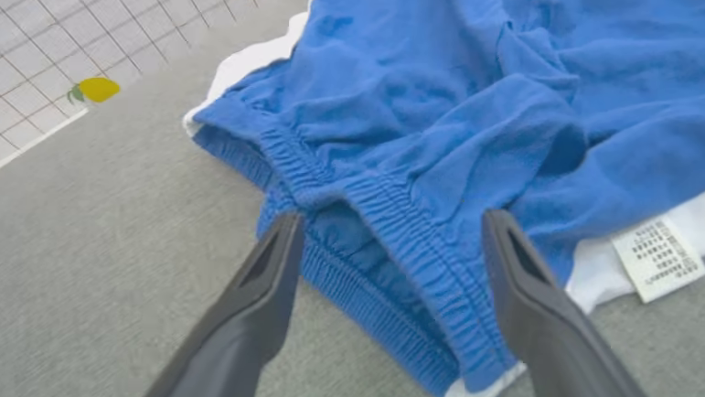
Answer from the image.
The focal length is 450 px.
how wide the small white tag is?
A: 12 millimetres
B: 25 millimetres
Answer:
B
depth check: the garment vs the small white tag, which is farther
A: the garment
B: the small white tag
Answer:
A
